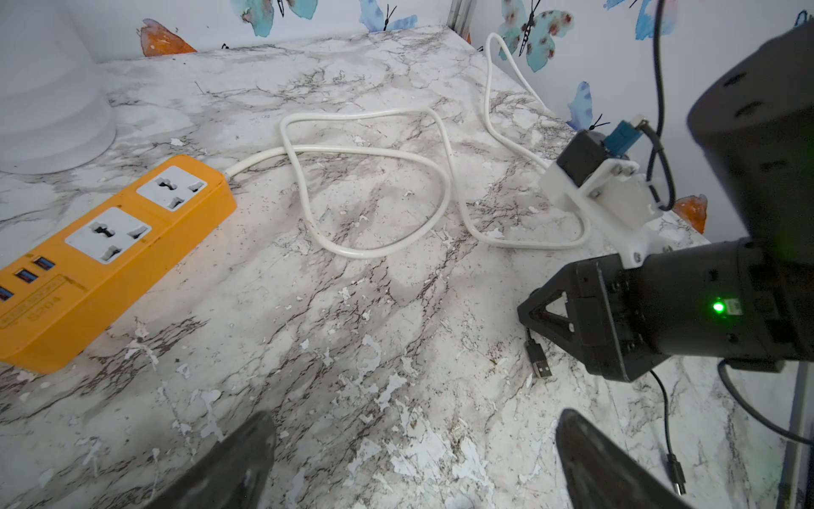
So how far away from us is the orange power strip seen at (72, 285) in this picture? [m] about 0.173 m
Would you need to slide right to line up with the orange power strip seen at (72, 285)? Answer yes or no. no
